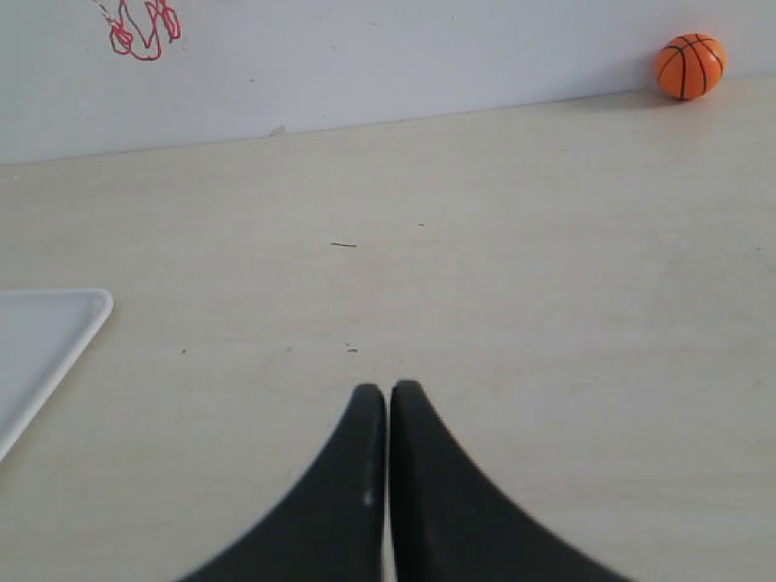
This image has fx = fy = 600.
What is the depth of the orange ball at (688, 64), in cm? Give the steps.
True size ≈ 6.1 cm
Endpoints: (669, 43), (711, 90)
Size in the image = √((711 - 669)² + (90 - 43)²) = 63 px
Distance from the camera = focal length × true size / size in the image = 600 × 6.1 / 63 = 58.1 cm
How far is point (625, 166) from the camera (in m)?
0.510
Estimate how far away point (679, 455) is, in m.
0.280
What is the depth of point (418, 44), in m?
0.628
